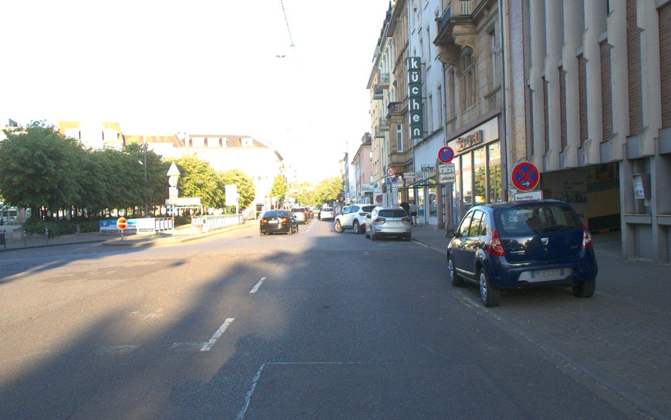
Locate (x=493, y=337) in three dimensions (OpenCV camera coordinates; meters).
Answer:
(1.90, 1.46, 7.60)

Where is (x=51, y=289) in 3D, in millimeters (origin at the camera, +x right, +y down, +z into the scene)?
(-6289, 1670, 13913)

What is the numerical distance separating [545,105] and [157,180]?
169 feet

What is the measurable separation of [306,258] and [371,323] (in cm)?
1043

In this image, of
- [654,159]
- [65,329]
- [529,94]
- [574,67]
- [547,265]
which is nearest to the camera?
[65,329]

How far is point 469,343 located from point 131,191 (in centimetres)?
5807

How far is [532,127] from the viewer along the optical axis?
20.3 metres

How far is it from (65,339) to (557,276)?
673 centimetres

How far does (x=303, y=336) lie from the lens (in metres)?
7.50

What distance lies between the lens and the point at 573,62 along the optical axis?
53.6 ft

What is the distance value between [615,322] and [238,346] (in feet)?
15.1

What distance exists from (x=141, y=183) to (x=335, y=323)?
2293 inches

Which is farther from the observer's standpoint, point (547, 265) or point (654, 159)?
point (654, 159)

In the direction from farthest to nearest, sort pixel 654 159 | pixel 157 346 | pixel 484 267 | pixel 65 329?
pixel 654 159 → pixel 484 267 → pixel 65 329 → pixel 157 346

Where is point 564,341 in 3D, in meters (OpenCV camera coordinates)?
(2.58, 1.42, 7.10)

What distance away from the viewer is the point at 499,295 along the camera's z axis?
31.0 feet

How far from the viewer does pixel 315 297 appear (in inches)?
419

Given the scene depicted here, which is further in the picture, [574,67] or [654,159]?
[574,67]

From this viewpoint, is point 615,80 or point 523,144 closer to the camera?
point 615,80

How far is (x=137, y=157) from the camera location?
63.7 m

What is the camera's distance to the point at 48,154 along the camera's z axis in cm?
4093

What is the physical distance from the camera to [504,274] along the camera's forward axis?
30.5ft

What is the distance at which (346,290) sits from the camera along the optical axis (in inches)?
464
